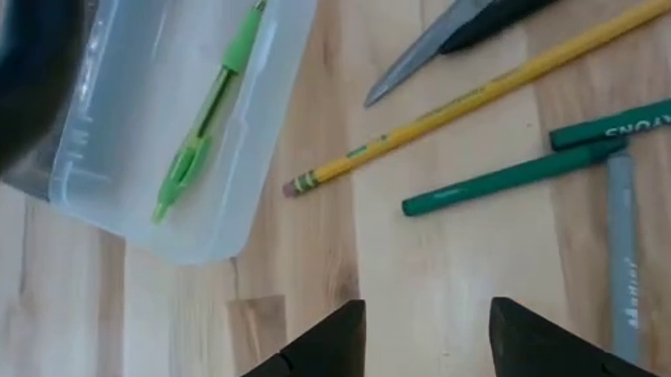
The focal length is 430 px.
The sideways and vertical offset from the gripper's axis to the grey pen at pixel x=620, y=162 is 7.2 cm to the right and 3.0 cm up.
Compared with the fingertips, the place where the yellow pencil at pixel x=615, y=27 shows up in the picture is higher.
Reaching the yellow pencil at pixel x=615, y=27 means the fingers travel 7.3 cm to the right, 7.7 cm up and 8.2 cm forward.
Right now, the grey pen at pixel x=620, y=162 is 9.8 cm from the gripper tips.
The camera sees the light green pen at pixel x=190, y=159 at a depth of 24.7 cm.
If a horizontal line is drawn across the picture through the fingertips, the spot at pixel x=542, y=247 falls above it.
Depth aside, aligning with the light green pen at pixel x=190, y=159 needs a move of 12.6 cm to the left and 1.7 cm up.
